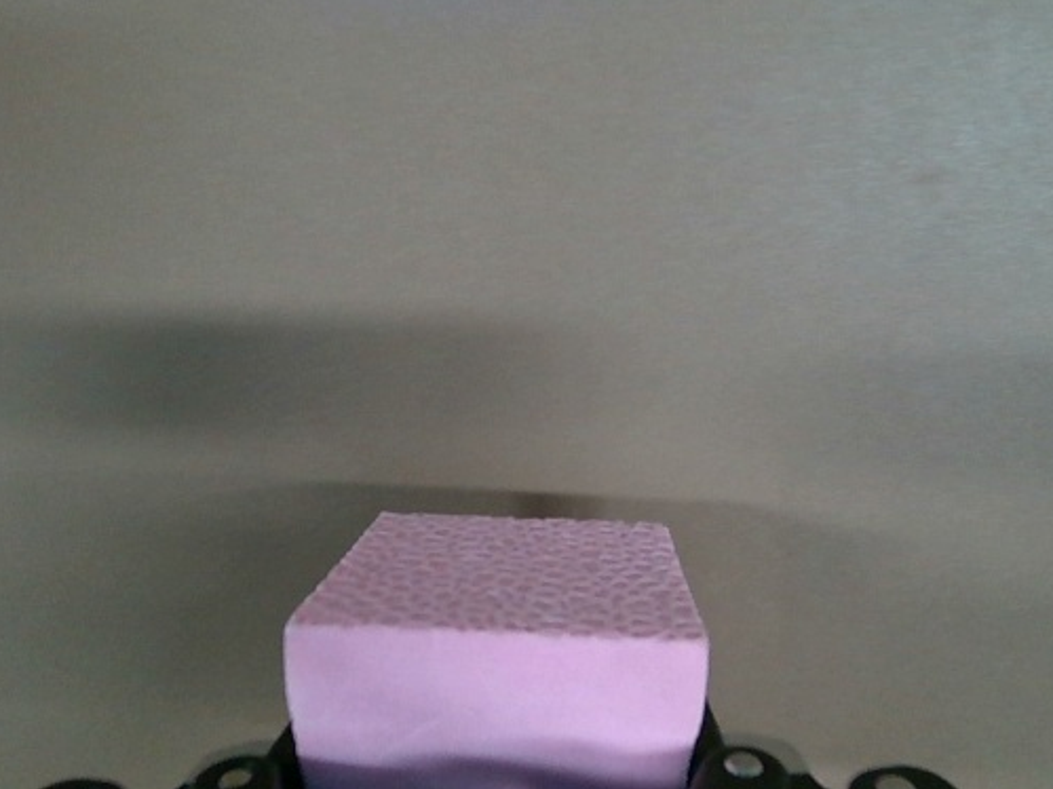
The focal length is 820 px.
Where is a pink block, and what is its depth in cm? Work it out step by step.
Location: (499, 674)
Edge pixels: (290, 702), (703, 702)
Size in the image = 703 - 290 = 413 px
True size ~ 6.0 cm
Distance from the camera = focal length * true size / size in the image = 820 * 6.0 / 413 = 11.9 cm
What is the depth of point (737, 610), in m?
0.217
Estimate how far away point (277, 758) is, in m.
0.119
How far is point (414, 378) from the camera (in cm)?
21.4
